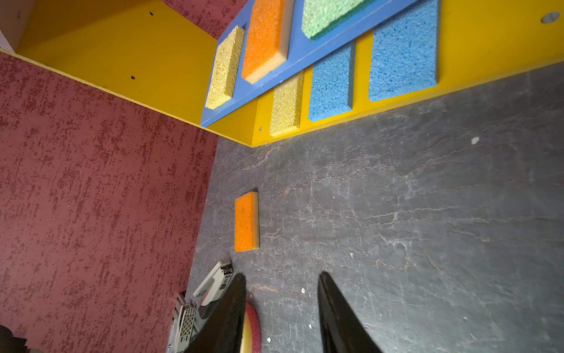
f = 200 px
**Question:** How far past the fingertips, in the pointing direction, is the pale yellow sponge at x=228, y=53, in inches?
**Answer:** 12.7 in.

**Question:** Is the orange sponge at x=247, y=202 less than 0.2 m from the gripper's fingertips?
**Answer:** No.

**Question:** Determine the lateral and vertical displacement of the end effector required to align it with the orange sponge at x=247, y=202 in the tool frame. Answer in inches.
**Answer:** Left: 2.8 in; down: 6.7 in.

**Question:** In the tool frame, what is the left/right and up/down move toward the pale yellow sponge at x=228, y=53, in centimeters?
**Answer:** Left: 8.8 cm; up: 10.7 cm.

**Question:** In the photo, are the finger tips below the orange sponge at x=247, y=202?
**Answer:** Yes.

